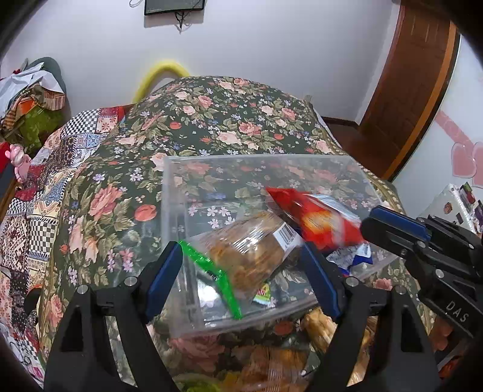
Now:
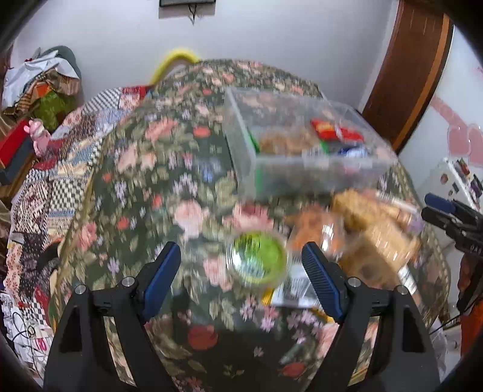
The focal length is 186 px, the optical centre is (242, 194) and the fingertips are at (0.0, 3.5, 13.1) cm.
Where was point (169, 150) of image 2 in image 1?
[109, 242]
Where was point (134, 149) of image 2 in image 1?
[80, 226]
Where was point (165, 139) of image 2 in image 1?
[106, 221]
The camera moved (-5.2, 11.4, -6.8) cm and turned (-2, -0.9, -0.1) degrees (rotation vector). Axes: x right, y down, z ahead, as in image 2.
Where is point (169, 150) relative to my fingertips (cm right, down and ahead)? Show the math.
Match in image 1: (109, 242)
Lens distortion: too large to triangulate
Estimated depth ~ 24.9 cm
Right of the camera ~ -10.5 cm
Down from the camera ~ -6.4 cm
Offset = (right, down, depth) - fingertips = (-10.5, -6.4, 24.9) - (0.0, 3.5, 13.1) = (-10.5, -9.9, 11.8) cm
Would the fingertips close on that exact spot? no
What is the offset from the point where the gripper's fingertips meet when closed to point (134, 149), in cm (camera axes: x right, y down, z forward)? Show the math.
Match in image 1: (80, 226)
Lens distortion: too large to triangulate
Estimated depth ~ 26.2 cm
Right of the camera ~ -17.7 cm
Down from the camera ~ -7.5 cm
Offset = (right, down, depth) - fingertips = (-17.7, -7.5, 26.2) - (0.0, 3.5, 13.1) = (-17.7, -11.0, 13.1) cm
Would the fingertips close on that exact spot? no
